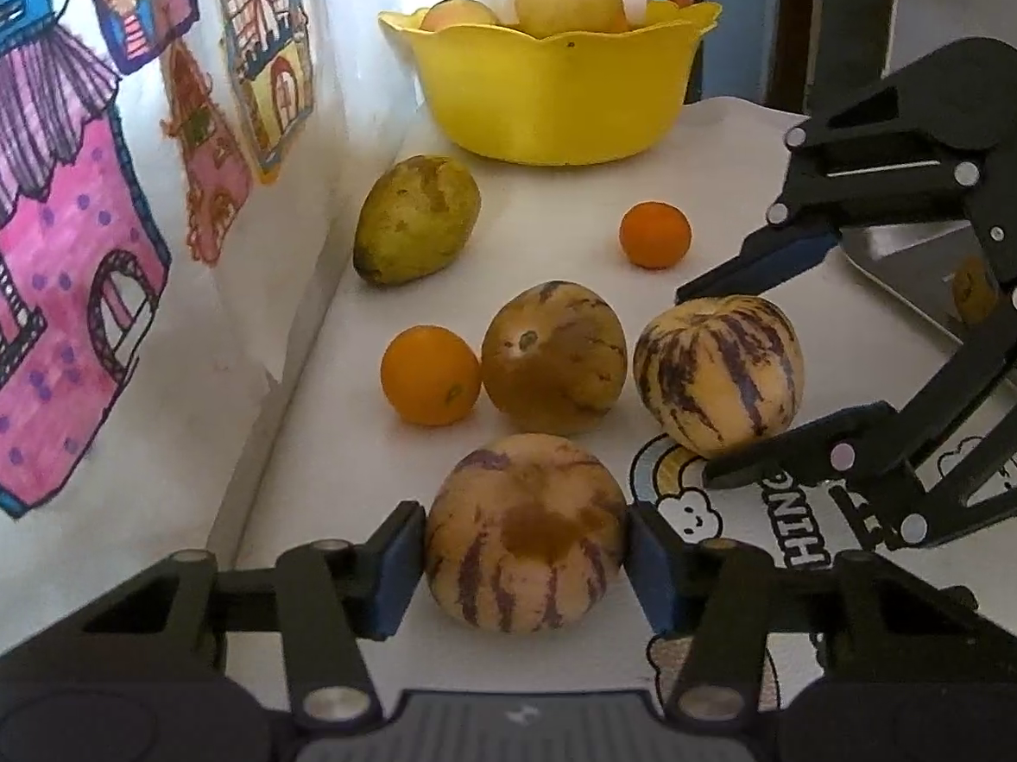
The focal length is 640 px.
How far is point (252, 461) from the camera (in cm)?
18.3
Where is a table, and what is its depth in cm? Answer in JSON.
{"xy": [569, 236], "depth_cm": 32.2}
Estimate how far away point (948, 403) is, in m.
0.129
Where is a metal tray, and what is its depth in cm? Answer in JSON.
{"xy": [902, 266], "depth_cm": 29.2}
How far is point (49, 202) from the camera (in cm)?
9.2
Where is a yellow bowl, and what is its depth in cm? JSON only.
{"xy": [554, 86], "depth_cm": 32.7}
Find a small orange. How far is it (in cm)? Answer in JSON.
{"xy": [657, 233], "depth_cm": 28.6}
